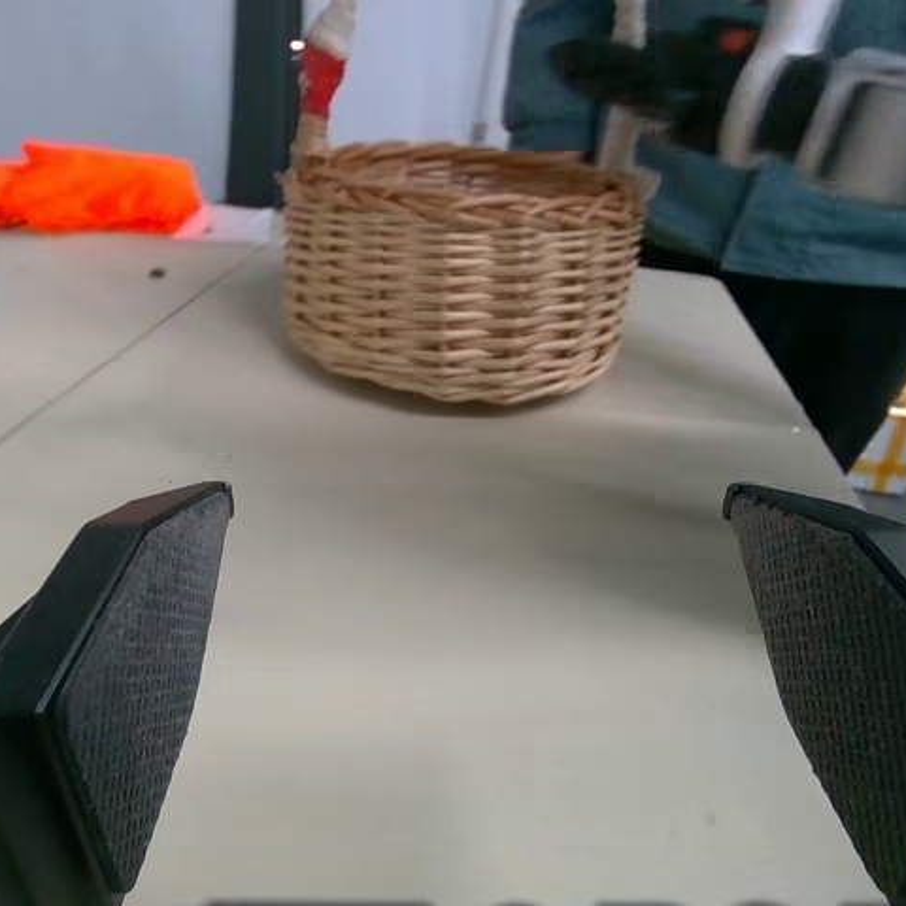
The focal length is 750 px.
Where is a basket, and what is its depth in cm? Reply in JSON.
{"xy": [463, 267], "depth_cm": 33.8}
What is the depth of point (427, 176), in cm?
49.9
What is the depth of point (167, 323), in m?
0.441
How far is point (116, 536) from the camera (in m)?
0.074
